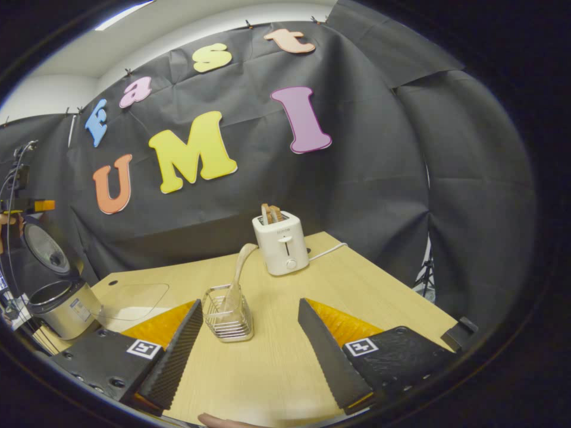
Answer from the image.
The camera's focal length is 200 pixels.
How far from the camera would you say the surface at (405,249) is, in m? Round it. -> 0.75
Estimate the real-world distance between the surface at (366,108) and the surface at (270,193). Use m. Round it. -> 0.58
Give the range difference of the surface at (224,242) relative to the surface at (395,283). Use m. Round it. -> 0.41
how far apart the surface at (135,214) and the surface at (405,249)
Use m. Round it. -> 1.25
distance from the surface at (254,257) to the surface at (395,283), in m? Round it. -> 0.51
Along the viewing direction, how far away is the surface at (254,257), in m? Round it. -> 0.72
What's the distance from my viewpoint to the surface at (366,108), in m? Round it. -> 0.64
